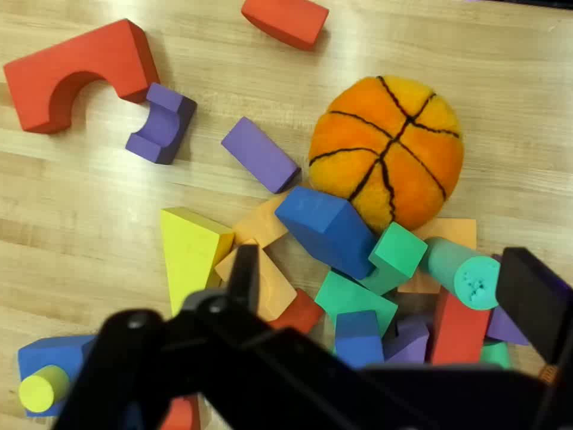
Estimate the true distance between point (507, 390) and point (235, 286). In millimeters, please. 73
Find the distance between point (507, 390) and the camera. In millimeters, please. 87
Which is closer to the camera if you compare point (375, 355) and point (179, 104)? point (375, 355)
